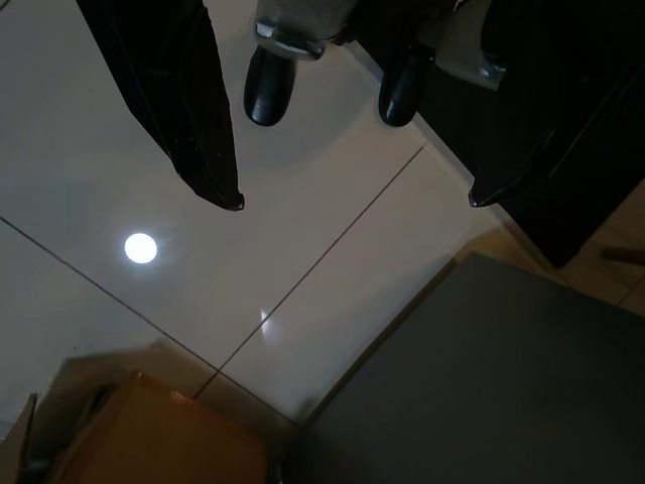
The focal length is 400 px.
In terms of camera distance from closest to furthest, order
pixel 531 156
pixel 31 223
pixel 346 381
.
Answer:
pixel 531 156 < pixel 31 223 < pixel 346 381

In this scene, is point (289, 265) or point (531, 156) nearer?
point (531, 156)

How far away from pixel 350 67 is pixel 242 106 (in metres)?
0.19

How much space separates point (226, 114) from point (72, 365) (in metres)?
0.73

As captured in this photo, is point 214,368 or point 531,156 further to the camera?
point 214,368

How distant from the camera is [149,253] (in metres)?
0.66

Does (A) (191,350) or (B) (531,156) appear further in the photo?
(A) (191,350)

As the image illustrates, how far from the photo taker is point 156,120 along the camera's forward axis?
72 mm

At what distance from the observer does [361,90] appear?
0.67 meters

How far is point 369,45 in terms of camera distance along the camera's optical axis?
651 mm

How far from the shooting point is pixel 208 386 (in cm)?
74.8

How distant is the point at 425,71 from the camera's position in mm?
635

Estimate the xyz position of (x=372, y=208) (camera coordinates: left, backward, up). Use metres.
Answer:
(-0.091, -0.735, 0.075)

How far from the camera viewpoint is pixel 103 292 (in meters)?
0.66

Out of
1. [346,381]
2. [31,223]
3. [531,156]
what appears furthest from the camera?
[346,381]

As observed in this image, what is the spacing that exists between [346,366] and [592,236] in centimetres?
62.4

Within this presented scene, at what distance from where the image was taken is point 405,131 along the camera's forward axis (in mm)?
714

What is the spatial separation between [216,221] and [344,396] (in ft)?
1.35

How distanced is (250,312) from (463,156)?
492mm

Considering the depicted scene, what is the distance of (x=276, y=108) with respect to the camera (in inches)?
24.01

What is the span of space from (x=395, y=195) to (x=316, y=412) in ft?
1.54

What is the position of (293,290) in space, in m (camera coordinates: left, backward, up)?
(0.054, -0.744, -0.078)

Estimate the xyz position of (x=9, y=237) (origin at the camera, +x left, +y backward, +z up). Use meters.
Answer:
(0.479, -0.604, 0.018)
